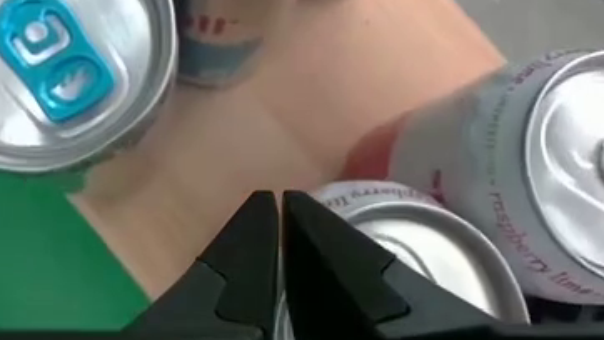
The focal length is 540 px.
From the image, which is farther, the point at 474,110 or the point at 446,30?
the point at 446,30

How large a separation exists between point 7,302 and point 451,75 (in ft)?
0.88

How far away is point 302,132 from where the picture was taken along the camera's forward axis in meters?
0.24

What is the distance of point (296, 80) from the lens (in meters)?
0.24

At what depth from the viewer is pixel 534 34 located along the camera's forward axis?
1453 millimetres

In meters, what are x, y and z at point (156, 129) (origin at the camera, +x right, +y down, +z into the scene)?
(-0.063, -0.018, 0.227)

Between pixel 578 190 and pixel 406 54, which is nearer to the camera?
pixel 578 190

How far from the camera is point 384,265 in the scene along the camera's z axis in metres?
0.08

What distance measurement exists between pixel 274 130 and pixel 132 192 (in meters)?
0.07

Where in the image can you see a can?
(416, 252)

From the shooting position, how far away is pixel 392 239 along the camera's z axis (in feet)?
0.39

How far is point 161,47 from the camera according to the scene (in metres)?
0.10

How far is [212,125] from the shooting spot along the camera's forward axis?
23.3 centimetres

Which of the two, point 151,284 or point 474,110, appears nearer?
point 474,110

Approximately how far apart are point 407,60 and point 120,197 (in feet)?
0.47

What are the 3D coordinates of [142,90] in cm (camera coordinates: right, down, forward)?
(-3.1, -1.5, 10.1)

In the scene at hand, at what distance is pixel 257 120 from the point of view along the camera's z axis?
23.8 cm
